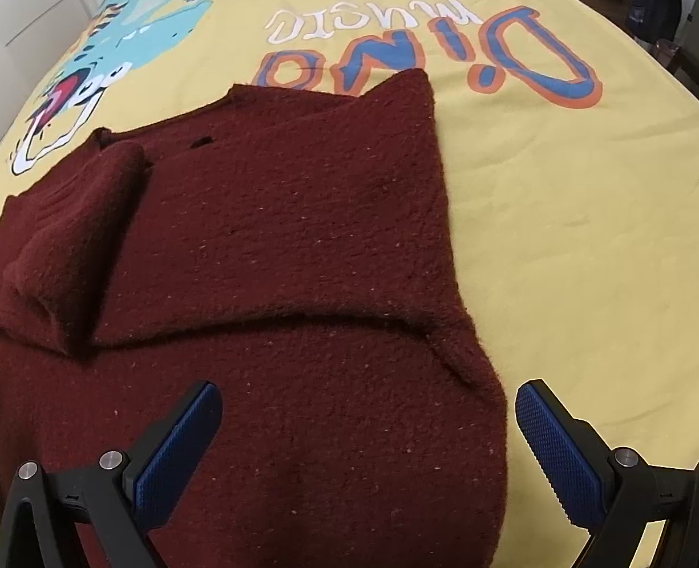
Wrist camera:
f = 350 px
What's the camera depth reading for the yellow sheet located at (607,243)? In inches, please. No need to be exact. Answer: 7 in
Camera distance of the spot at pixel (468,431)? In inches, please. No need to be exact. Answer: 6 in
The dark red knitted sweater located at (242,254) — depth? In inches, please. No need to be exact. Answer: 8 in
